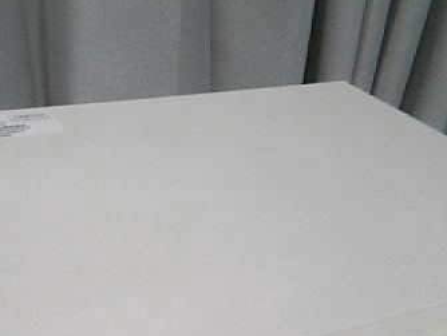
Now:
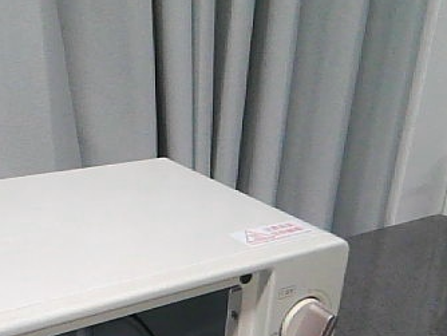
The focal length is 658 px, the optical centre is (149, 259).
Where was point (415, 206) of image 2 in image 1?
out of view
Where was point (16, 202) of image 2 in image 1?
[138, 144]
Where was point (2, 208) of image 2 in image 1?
[117, 152]
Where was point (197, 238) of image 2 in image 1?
[434, 241]
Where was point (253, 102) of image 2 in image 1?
out of view
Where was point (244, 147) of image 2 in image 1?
[416, 60]
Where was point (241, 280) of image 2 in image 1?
out of view
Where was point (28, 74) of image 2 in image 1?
out of view
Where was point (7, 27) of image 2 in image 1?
out of view
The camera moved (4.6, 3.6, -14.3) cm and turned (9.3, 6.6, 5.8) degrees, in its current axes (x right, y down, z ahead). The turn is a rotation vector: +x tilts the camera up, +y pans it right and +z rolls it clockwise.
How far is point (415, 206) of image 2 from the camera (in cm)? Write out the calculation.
In image 1: out of view, so can't triangulate
Depth ~ 100.9 cm
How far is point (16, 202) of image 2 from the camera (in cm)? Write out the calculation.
In image 1: (138, 144)
Lens distortion: small
Corrected for the turn = (138, 144) rotated by (-9.3, -6.6, -5.8) degrees = (56, 257)
Parallax in y = 257 - 202 = 55 px
Pixels from centre = 257 - 259 = -2 px
Depth = (focal length * move down - pixels from centre * move ahead) / parallax = (658 * 3.6 - (-2) * (-14.3)) / 55 = (2368.8 - 28.6) / 55 = 2340.2 / 55 = 42.5 cm
